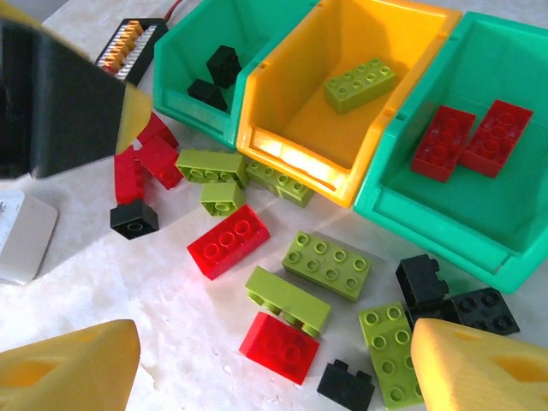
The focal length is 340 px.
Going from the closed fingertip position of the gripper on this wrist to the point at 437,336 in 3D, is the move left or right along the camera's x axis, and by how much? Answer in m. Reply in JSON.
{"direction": "right", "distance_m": 0.039}

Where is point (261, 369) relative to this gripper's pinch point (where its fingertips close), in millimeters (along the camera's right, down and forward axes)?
(-10, 86, 160)

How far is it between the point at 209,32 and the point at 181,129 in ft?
0.360

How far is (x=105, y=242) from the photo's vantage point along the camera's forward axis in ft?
1.085

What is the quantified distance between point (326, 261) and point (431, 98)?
0.489ft

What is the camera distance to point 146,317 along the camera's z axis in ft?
0.946

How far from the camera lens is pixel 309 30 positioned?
0.301 metres

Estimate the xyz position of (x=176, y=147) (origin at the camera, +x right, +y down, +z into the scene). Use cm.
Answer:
(-10.7, -6.7, 36.9)

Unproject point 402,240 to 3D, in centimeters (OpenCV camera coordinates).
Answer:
(10.6, 2.6, 27.7)

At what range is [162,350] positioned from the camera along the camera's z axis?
273mm

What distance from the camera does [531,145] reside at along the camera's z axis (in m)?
0.289

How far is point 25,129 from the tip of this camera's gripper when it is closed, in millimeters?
131

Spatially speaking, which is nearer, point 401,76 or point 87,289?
point 87,289

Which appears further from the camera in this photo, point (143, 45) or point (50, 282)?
point (143, 45)

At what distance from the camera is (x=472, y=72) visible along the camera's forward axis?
11.58 inches

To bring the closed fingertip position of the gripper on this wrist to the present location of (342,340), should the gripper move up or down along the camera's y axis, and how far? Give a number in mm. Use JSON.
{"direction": "down", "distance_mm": 63}

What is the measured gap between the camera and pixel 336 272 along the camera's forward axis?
9.93 inches

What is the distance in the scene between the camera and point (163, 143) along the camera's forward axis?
0.333 metres

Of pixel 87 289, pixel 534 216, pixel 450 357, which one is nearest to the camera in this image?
pixel 450 357

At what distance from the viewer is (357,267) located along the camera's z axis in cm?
25.4

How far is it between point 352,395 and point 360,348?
45 millimetres

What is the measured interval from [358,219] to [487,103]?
0.540 ft

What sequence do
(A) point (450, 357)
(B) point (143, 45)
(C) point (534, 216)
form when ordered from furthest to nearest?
1. (B) point (143, 45)
2. (C) point (534, 216)
3. (A) point (450, 357)

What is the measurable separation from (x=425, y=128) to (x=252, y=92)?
15.4 centimetres

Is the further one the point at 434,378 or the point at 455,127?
the point at 455,127

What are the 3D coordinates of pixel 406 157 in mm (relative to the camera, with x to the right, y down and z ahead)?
(115, -45, 293)

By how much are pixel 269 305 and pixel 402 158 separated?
0.163 meters
